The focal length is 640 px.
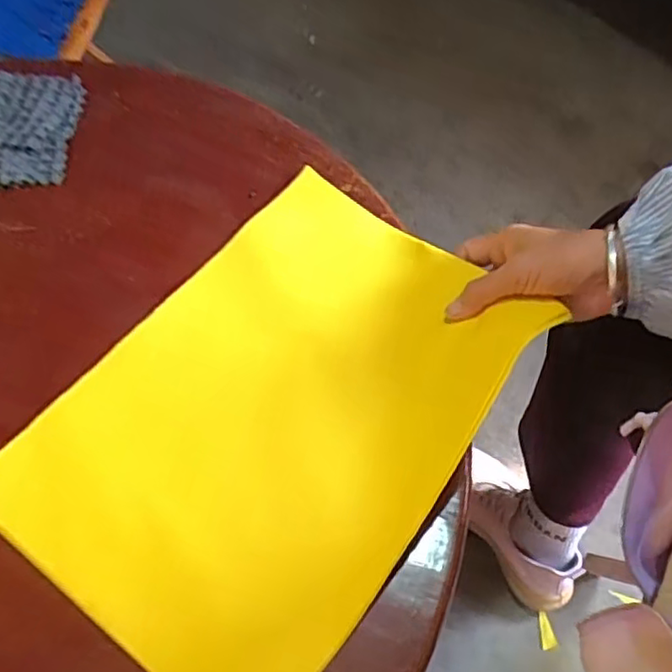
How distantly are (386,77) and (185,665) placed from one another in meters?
1.34

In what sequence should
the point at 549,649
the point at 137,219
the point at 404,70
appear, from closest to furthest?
the point at 137,219
the point at 549,649
the point at 404,70

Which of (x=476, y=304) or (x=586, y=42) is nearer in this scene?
(x=476, y=304)

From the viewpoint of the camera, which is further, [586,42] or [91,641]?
[586,42]

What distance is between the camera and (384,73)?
4.878ft

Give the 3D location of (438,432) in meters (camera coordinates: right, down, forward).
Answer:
(0.071, 0.067, 0.420)

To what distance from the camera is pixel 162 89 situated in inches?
25.22

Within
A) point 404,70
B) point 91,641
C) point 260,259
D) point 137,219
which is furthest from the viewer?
point 404,70

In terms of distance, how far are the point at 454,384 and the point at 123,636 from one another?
0.875ft

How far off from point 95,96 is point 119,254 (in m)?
0.19

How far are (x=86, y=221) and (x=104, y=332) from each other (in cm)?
10.6

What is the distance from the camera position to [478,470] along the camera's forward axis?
2.864 ft

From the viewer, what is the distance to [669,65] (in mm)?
1283

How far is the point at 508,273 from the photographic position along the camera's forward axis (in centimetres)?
43.9

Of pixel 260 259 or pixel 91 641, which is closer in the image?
pixel 91 641

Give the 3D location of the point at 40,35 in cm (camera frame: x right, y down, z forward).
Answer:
(-41.7, -42.6, 105.1)

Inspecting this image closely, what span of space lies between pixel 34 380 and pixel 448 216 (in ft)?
3.08

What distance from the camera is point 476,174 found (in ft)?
4.36

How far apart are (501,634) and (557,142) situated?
3.100 ft

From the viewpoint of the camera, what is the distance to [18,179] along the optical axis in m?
0.60

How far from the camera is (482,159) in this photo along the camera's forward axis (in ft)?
4.31

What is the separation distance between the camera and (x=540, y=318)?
42.8 centimetres

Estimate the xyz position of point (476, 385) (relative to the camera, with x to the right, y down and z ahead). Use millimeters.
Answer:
(98, 35, 427)
